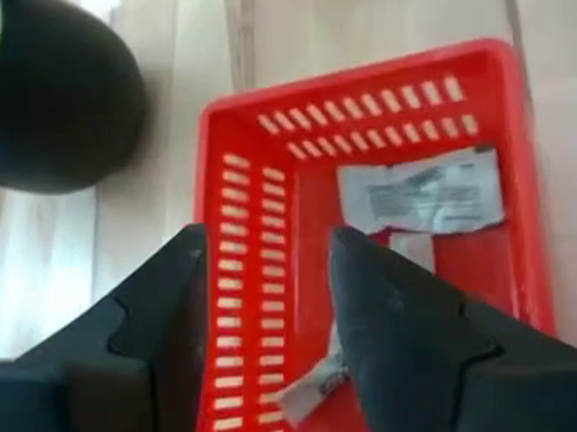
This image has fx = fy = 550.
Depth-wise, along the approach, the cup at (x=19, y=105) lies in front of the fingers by 13.3cm.
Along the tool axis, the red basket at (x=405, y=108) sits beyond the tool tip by 9.2cm.
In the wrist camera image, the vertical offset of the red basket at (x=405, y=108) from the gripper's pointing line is 0.4cm up.
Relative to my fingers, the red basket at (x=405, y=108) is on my right.
